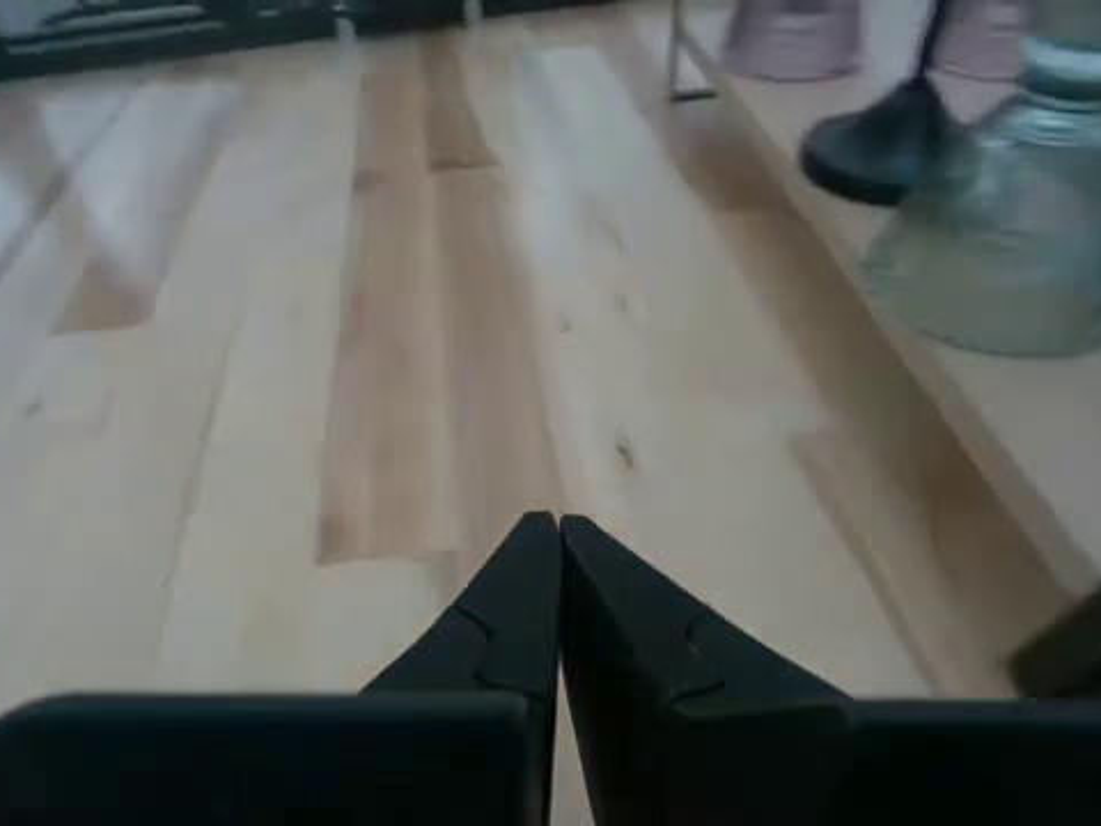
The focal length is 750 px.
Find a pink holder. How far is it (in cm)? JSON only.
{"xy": [794, 37], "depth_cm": 35.2}
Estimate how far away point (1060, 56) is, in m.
0.173
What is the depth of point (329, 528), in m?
0.237
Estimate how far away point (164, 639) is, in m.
0.212
